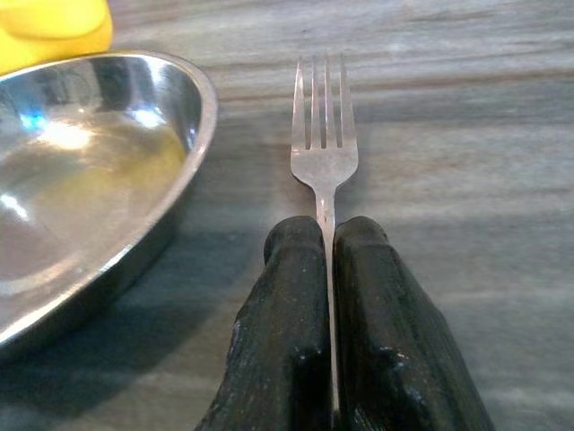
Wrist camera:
### Relative to the camera, is the metal fork located at (325, 165) farther off than point (282, 229)?
yep

### So how far away from us is point (390, 74) in this picture? (in m)
It's roughly 0.166 m from the lens.

### How far from the camera would you say point (232, 15) is? (in m)
Point (232, 15) sits about 0.252 m away.

### Point (267, 106) and point (424, 323): which is further from the camera?
It's point (267, 106).

### Can you estimate how far point (282, 229) is from the metal fork located at (325, 165)? (in m)
Close to 0.039 m.

